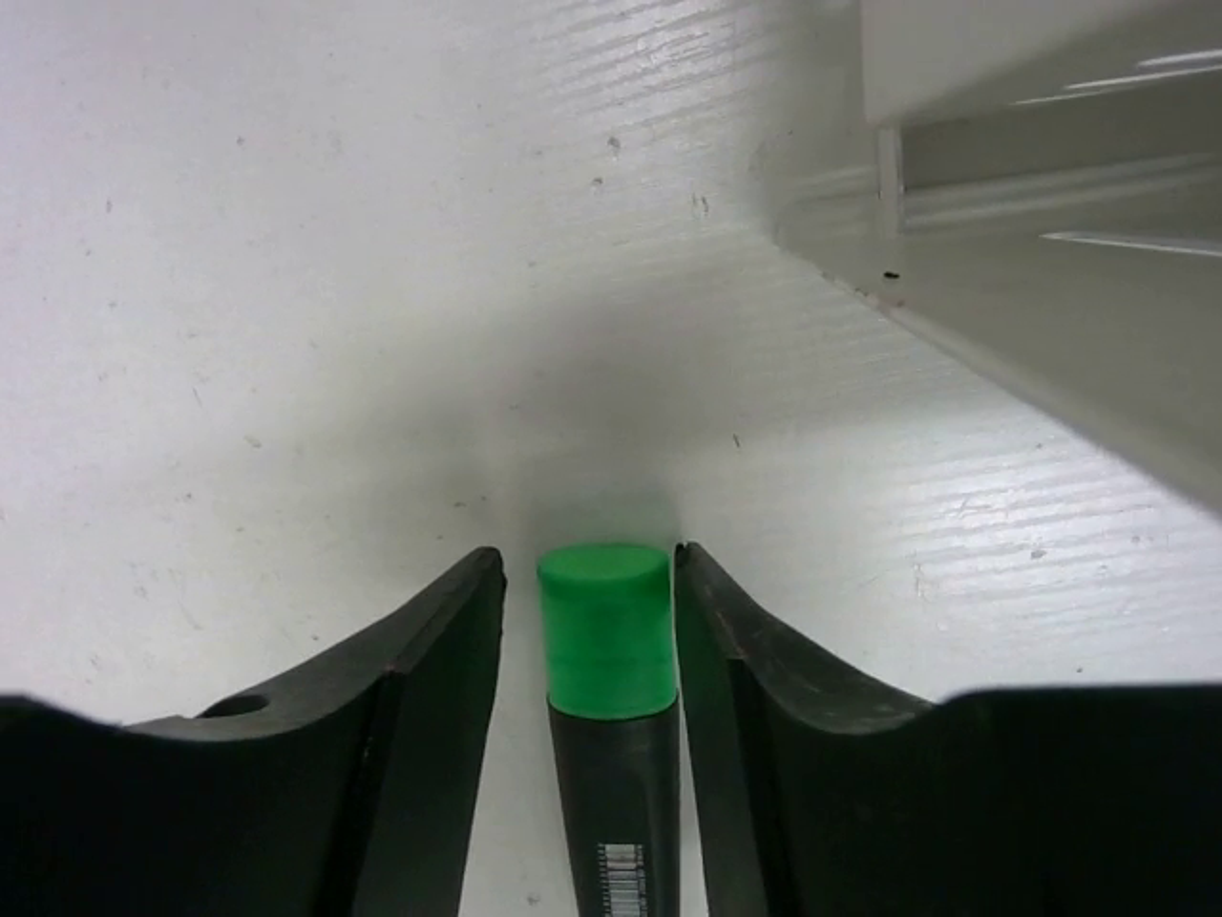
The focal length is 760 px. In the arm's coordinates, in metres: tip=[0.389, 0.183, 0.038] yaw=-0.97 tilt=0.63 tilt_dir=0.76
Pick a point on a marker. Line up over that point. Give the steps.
Marker: at (604, 593)
Where the gripper would land: (588, 561)
Gap right in the picture ≈ 0.004 m
Gap up in the picture ≈ -0.004 m
Picture right, in the arm's axes = (cos(yaw), sin(yaw)) = (cos(-0.97), sin(-0.97)) = (0.565, -0.825)
Picture up, in the arm's axes = (-sin(yaw), cos(yaw)) = (0.825, 0.565)
Move = gap right × picture right + gap up × picture up = 0.004 × (0.565, -0.825) + (-0.004) × (0.825, 0.565) = (-0.001, -0.006) m
Target = tip + move = (0.389, 0.183) + (-0.001, -0.006) = (0.388, 0.177) m
Distance to move = √((-0.001)² + (-0.006)²) = 0.006 m
Already lined up (within 0.02 m)? 0.006 < 0.02, so yes
